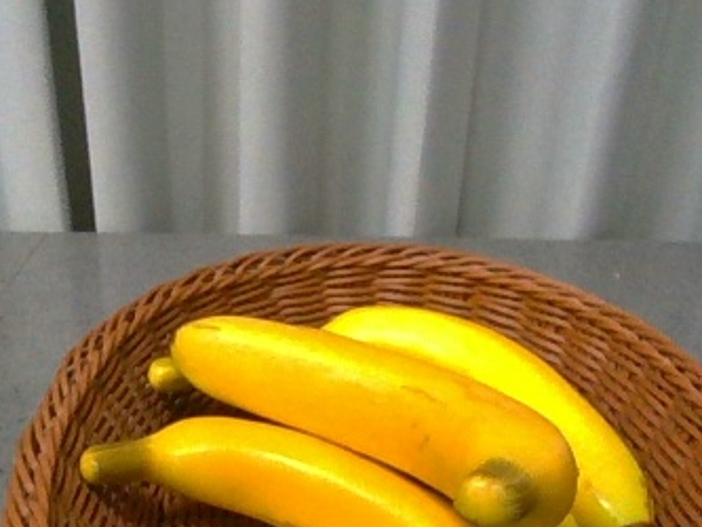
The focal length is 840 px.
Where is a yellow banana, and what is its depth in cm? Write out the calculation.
Pixel: (382, 403)
Edge pixels: (358, 450), (404, 356)
Apparent size = sqrt((404 - 358)**2 + (450 - 356)**2) = 105 px
Real size ~ 3.9 cm
Distance from the camera = focal length * real size / apparent size = 840 * 3.9 / 105 = 31.2 cm
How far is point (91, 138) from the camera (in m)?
0.627
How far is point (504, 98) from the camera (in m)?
0.623
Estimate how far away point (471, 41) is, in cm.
59.1
